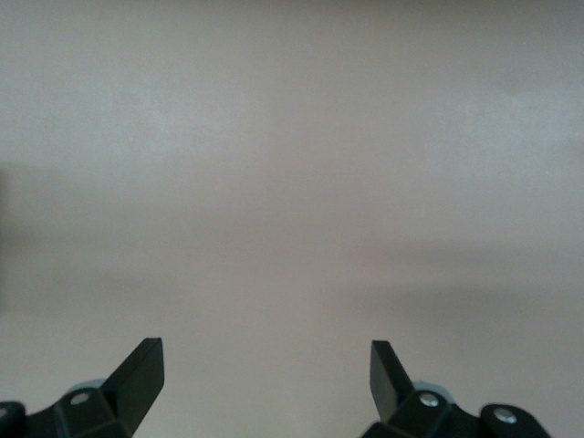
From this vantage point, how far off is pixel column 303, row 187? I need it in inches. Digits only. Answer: 21.6
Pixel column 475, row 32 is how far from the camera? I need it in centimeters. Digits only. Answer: 51.1
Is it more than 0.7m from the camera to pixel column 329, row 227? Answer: No
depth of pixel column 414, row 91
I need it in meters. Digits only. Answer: 0.525
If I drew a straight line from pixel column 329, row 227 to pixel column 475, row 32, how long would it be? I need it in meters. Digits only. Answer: 0.358
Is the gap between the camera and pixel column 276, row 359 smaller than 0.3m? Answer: No
